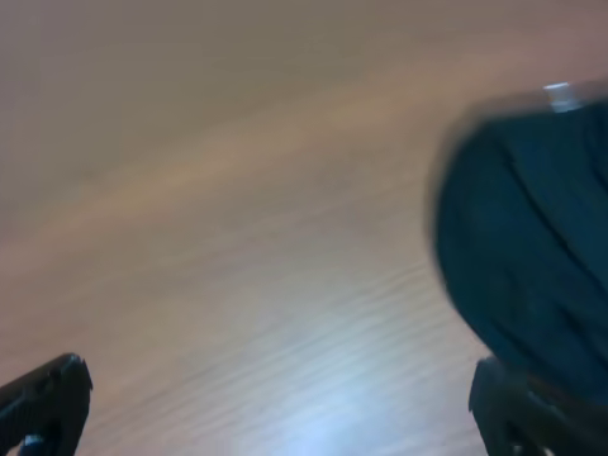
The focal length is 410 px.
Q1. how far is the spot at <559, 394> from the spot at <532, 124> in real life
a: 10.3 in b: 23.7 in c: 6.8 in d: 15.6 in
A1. d

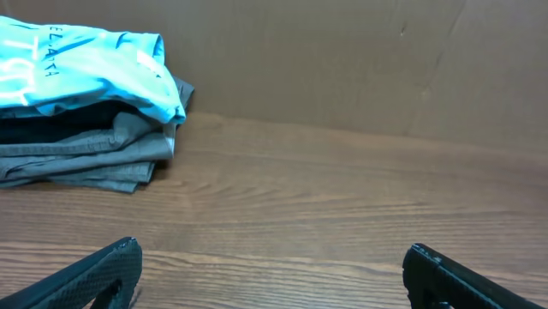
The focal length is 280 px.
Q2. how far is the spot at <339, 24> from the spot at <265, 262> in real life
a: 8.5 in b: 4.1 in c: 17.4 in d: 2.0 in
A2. c

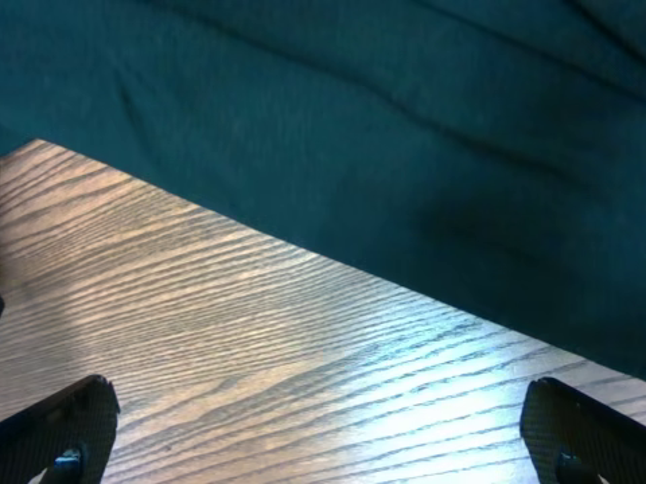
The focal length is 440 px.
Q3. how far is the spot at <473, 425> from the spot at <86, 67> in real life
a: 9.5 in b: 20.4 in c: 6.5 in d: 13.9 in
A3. a

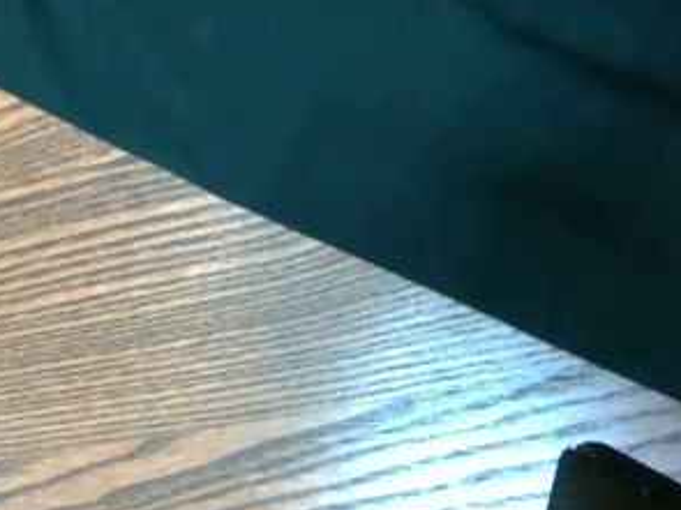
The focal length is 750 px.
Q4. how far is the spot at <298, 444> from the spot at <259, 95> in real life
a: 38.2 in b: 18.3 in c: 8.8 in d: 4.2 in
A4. d

